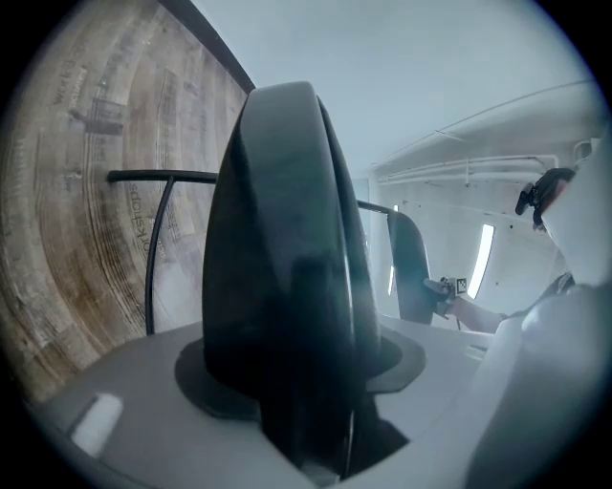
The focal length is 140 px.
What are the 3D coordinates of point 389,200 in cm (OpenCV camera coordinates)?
(312.2, -150.6, 474.6)

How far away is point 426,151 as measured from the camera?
2.059 metres

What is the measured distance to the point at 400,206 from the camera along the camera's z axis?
473.7 centimetres

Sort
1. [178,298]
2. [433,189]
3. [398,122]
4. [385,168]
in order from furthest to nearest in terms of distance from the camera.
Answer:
1. [385,168]
2. [433,189]
3. [398,122]
4. [178,298]

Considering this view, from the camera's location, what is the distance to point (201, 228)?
43.1 cm

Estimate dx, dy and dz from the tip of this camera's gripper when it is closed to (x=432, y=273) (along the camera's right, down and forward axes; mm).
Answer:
(3681, 886, 3194)

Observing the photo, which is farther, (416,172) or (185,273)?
(416,172)

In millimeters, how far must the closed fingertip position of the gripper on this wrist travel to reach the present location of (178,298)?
422

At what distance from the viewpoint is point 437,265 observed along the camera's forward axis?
310.9 cm

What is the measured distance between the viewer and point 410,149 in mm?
2093

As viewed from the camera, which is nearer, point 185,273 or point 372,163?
point 185,273

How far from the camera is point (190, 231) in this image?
384mm

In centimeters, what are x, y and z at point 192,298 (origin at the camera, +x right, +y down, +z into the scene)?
(-34.1, 17.6, 36.1)

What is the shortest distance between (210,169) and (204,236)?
0.266 m

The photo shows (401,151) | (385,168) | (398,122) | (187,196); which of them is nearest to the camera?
(187,196)

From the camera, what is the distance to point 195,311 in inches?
14.24

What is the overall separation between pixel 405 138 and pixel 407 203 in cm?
337.4

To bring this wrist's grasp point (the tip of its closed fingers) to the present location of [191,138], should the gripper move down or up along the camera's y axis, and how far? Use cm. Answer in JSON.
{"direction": "up", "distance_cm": 40.6}

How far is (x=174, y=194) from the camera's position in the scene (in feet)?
1.052

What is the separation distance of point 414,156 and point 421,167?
0.430 m

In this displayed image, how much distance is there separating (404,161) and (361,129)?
264.2 centimetres

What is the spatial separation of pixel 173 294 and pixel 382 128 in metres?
2.302

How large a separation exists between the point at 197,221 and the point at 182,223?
6.5cm

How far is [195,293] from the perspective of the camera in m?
0.376

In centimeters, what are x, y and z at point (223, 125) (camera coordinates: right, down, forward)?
(-38.0, -54.4, 51.7)

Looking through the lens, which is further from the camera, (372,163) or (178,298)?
(372,163)

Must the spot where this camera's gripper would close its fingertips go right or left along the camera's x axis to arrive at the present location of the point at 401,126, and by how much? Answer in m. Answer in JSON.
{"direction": "right", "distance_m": 1.161}
